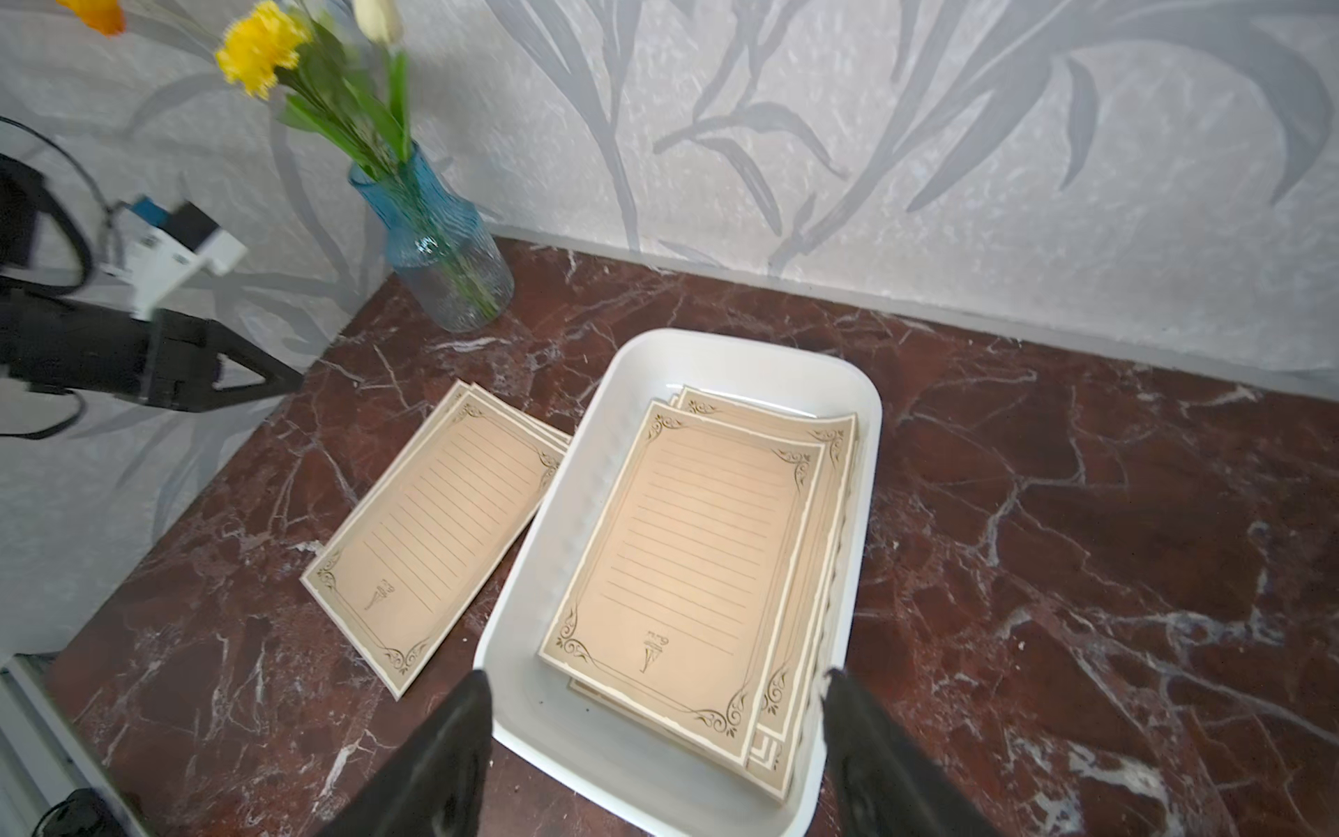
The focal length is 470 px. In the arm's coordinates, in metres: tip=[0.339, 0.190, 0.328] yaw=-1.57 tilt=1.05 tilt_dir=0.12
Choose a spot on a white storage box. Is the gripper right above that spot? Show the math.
White storage box: at (611, 759)
Spot straight below the gripper: (740, 733)
Offset right in the image ≈ -0.095 m
Offset up in the image ≈ -0.016 m
Image right, in the arm's axes = (cos(yaw), sin(yaw)) = (cos(-1.57), sin(-1.57)) = (0.001, -1.000)
Image up, in the arm's axes = (-sin(yaw), cos(yaw)) = (1.000, 0.001)
Move = offset right * image right + offset up * image up = -0.095 * (0.001, -1.000) + (-0.016) * (1.000, 0.001) = (-0.016, 0.095) m
Goal = tip + move = (0.339, 0.190) + (-0.016, 0.095) = (0.323, 0.285) m
Distance to move = sqrt((-0.016)^2 + 0.095^2) = 0.096 m
Lined up (within 0.02 m)? 0.096 >= 0.02, so no
